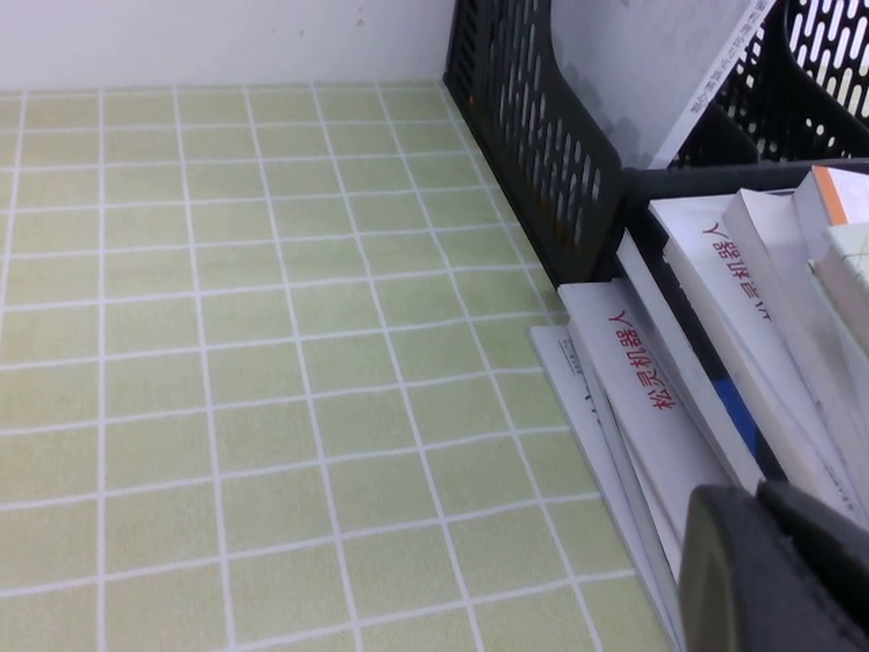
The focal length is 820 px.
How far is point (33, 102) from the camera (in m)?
0.564
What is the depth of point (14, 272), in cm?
45.3
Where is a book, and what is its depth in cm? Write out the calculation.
Location: (617, 481)
Edge pixels: (601, 491), (636, 475)
Span in pixels = √((636 − 601)² + (491 − 475)²) = 38 px
True span ≈ 1.9 cm
Distance from the camera = focal length × true span ÷ span in pixels = 820 × 1.9 ÷ 38 = 41.0 cm
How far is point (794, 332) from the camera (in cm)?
36.4
